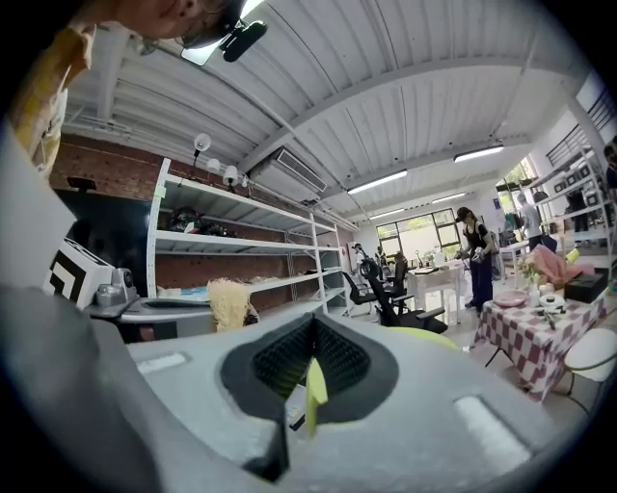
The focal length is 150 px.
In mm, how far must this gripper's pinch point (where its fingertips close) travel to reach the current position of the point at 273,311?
2110

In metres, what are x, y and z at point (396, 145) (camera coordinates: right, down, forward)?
(1.493, -1.692, 2.077)

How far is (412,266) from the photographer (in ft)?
14.704

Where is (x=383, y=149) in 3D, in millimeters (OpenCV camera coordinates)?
(1272, -1643, 2189)

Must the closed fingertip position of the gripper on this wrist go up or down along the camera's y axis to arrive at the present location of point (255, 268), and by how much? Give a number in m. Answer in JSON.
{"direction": "down", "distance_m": 0.322}

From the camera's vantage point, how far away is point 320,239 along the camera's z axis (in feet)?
12.304

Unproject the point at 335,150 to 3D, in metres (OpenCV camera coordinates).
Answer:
(0.415, -1.538, 2.204)

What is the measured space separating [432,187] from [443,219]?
1429mm

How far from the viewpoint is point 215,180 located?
5.995ft

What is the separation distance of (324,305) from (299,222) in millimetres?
1370

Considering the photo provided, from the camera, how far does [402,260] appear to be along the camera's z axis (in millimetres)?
2394

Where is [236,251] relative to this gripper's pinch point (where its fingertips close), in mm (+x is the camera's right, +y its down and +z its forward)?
(-937, 64, 1638)

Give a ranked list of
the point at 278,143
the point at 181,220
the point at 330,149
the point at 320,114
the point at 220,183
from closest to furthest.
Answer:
the point at 181,220
the point at 320,114
the point at 278,143
the point at 220,183
the point at 330,149

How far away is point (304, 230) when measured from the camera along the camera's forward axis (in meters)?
2.890

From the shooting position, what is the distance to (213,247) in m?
1.310

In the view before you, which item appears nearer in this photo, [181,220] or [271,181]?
[181,220]

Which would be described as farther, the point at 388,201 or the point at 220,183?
the point at 388,201

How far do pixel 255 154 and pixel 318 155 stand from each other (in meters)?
0.956

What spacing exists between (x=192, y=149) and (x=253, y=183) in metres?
0.985

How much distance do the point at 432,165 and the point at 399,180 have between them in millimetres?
1023

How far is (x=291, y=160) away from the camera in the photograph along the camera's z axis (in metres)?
1.966

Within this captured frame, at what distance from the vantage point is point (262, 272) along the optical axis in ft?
7.026

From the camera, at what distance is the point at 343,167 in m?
2.635

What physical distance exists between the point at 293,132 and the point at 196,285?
2.057 meters

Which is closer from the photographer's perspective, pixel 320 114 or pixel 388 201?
pixel 320 114

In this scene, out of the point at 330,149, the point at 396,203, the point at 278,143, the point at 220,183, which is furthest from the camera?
the point at 396,203

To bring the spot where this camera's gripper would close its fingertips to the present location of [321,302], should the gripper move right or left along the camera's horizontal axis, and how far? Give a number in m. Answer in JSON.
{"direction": "right", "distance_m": 0.165}
